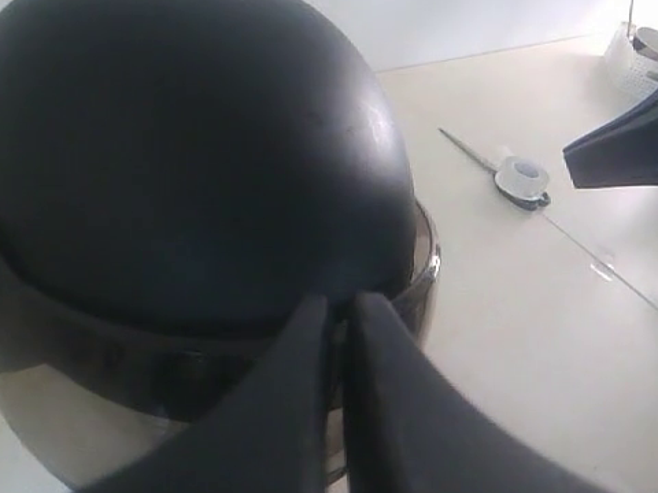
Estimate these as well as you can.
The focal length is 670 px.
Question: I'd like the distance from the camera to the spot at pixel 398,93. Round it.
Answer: Looks like 114 centimetres.

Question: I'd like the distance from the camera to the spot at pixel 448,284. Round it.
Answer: Looks like 82 centimetres.

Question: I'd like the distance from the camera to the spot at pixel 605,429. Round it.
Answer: Looks like 73 centimetres.

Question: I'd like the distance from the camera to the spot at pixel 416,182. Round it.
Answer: Looks like 96 centimetres.

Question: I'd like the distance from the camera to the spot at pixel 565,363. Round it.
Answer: Looks like 78 centimetres.

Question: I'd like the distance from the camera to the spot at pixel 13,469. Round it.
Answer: Looks like 53 centimetres.

